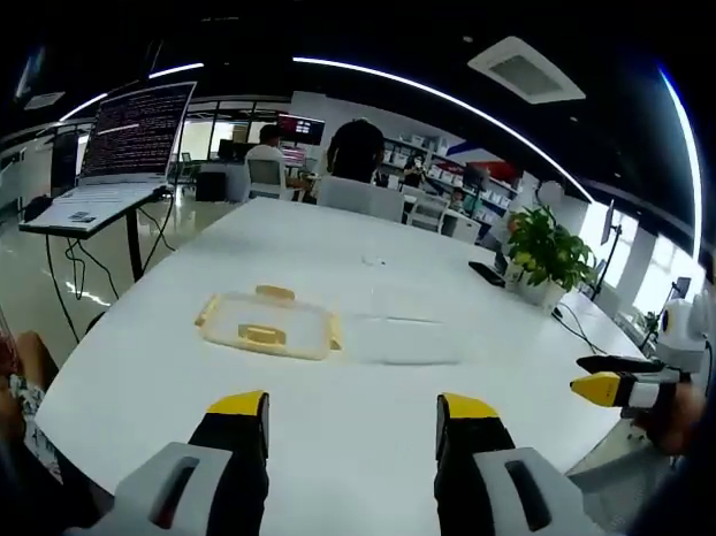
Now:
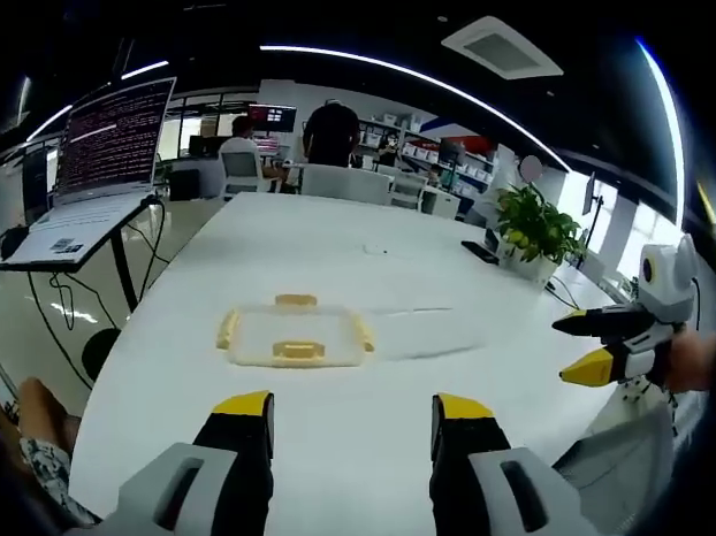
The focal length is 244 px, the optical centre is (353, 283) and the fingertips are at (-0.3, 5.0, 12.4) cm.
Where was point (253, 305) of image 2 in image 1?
[235, 293]
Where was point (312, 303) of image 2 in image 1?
[290, 297]
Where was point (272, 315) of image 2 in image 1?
[249, 304]
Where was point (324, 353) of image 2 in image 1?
[285, 341]
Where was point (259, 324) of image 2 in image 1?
[236, 310]
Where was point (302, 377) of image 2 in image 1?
[266, 362]
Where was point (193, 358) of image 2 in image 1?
[172, 330]
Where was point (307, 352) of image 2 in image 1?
[269, 338]
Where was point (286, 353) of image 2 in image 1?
[249, 336]
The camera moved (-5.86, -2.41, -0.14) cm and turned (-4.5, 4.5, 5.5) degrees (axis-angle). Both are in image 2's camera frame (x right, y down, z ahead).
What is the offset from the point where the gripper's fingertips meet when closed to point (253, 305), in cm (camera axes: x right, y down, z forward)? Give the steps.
Match in image 1: (235, 293)
Lens distortion: too large to triangulate
Depth by eye ≈ 34.5 cm
Right of the camera ≈ -15.1 cm
Down from the camera ≈ 3.3 cm
From the fingertips = (right, down, depth) − fingertips = (-15.1, 3.3, 34.5) − (-0.3, 5.0, 12.4) = (-14.8, -1.7, 22.1) cm
Between the fingers? no
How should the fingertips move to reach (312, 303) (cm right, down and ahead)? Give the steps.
Match in image 1: (290, 297)
Lens distortion: small
Corrected for the turn = (290, 297) rotated by (4.5, -4.5, -5.5) degrees = (270, 285)
Disparity in x = 270 − 312 = -42 px
Pixels from centre = 270 − 353 = -83 px
Depth = (focal length × move right − pixels from centre × move ahead) / disparity = (244 × (-5.86) − (-83) × (-0.14)) / (-42) = (-1429.84 − 11.62) / (-42) = -1441.46 / (-42) = 34.3 cm
Right of the camera = (x − centre x) × depth / focal length = (312 − 353) × 34.3 / 244 = -5.8 cm
Down from the camera = (y − centre y) × depth / focal length = (303 − 283) × 34.3 / 244 = 2.8 cm
From the fingertips = (right, down, depth) − fingertips = (-5.8, 2.8, 34.3) − (-0.3, 5.0, 12.4) = (-5.5, -2.2, 21.9) cm
Between the fingers? no
